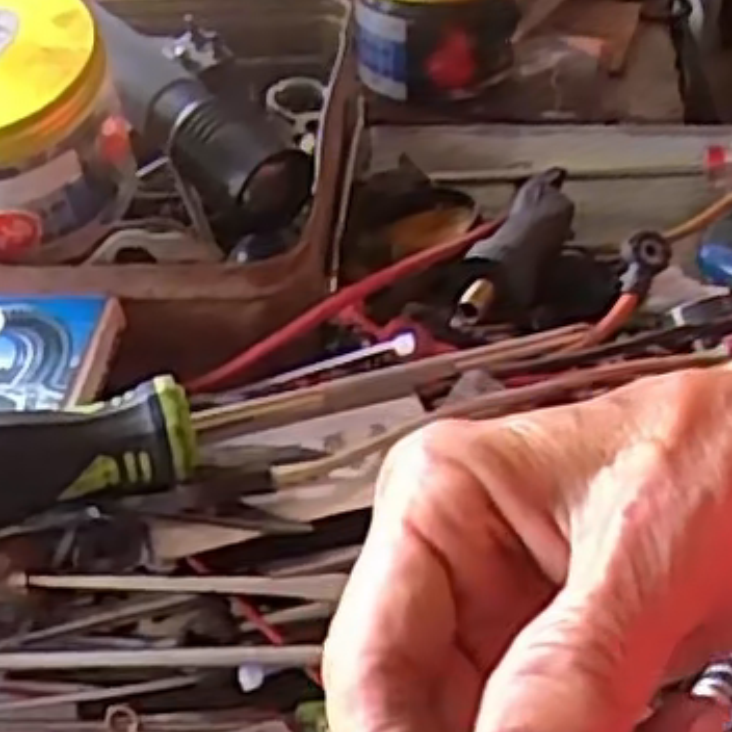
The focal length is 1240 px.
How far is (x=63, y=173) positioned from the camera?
0.405 metres

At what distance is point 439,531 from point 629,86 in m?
0.644

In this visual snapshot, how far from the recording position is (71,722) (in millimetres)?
344

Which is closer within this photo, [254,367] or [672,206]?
[254,367]

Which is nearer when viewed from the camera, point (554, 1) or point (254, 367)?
point (254, 367)

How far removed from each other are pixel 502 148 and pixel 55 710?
0.330 metres

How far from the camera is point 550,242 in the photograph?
1.496 ft

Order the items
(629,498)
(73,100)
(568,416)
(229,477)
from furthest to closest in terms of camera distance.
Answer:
(73,100)
(229,477)
(568,416)
(629,498)

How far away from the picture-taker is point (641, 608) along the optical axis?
8.06 inches

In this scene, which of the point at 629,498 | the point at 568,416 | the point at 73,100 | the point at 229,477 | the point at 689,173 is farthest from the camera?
the point at 689,173

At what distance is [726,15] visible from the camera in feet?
7.477

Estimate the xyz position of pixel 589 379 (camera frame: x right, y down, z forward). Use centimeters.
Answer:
(7.2, 0.4, 40.3)

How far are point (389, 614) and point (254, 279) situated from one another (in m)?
0.205

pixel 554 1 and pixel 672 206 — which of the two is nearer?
pixel 672 206

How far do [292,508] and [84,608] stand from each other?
6.7 centimetres

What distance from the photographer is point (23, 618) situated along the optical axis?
1.163ft

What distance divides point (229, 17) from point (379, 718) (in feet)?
1.353

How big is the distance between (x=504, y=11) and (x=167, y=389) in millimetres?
318

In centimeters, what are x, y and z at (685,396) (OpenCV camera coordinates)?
(6.1, 0.6, 23.9)

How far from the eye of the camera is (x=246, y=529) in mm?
345

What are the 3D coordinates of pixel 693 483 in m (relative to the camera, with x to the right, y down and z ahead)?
(0.057, 0.020, 0.218)

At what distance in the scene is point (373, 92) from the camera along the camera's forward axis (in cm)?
60.0

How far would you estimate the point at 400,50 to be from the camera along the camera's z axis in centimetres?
58.1
